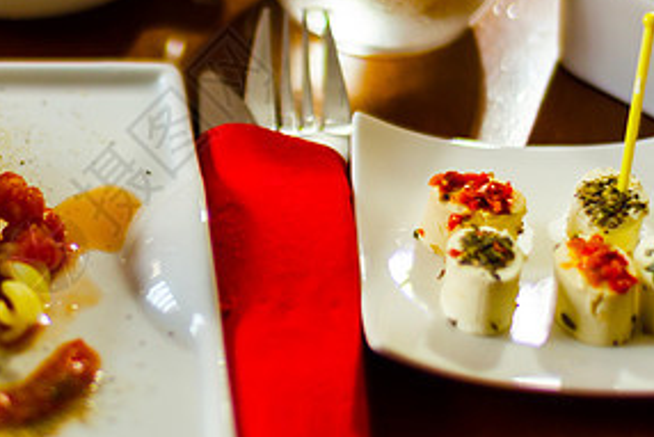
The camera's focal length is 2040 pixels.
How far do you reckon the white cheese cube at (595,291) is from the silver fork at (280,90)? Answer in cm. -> Close to 19.0cm.
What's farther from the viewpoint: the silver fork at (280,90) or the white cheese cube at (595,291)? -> The silver fork is further away.
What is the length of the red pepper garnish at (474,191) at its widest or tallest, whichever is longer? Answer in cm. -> I'd put the red pepper garnish at (474,191) at 3.0cm.
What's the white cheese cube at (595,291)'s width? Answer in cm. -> Something like 2.8cm.
